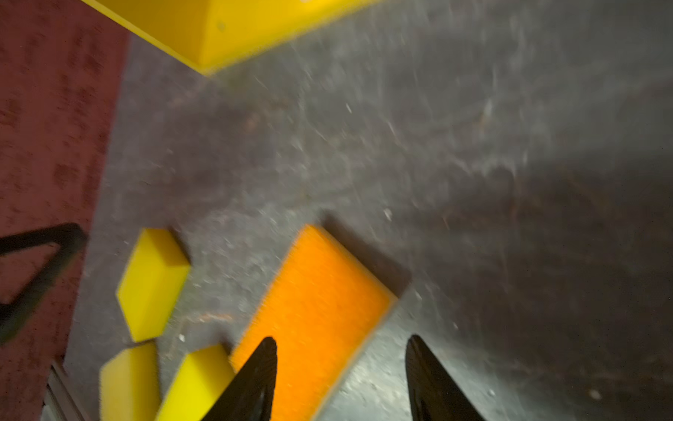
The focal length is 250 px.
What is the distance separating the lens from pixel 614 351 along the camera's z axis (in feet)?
0.330

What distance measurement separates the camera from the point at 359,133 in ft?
0.578

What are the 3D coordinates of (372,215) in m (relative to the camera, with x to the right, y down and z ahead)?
(0.024, 0.003, 0.163)

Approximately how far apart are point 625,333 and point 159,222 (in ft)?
1.306

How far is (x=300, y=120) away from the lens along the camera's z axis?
0.208 meters

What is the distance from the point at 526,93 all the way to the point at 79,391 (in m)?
0.616

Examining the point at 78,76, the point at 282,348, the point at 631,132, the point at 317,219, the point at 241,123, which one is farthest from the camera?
the point at 78,76

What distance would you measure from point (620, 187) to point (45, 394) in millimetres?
779

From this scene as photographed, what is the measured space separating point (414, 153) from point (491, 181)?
0.147ft

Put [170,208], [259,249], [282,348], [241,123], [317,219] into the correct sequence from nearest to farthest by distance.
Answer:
[282,348]
[317,219]
[259,249]
[241,123]
[170,208]

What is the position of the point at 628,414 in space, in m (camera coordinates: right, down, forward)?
(0.112, 0.073, 0.097)

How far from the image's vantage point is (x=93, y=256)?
416 mm

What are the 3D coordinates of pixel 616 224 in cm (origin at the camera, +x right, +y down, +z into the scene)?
(11.7, 0.6, 10.5)

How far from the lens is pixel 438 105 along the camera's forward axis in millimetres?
150

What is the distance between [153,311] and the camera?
255 mm

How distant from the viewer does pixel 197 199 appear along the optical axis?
27.5 centimetres

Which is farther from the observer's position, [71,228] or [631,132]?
[71,228]

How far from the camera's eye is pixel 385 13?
0.584 ft

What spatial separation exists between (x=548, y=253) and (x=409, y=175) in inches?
2.98

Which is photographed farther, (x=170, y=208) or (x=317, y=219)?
(x=170, y=208)

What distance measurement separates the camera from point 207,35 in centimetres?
28.4

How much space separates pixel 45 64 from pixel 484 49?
2.179ft

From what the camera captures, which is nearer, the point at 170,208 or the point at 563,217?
the point at 563,217
